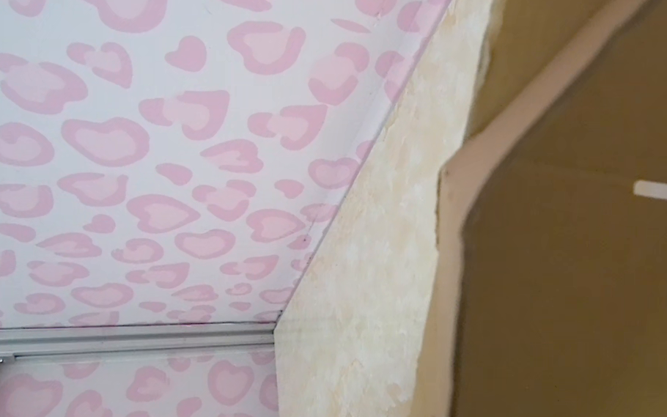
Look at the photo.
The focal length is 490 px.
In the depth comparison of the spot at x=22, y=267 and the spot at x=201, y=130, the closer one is the spot at x=201, y=130.
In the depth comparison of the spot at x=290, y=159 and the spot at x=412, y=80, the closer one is the spot at x=412, y=80.
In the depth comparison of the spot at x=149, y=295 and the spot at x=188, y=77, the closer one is the spot at x=188, y=77.
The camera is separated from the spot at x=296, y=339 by 72.1 cm.
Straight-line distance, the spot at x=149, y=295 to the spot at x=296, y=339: 22.3 cm.
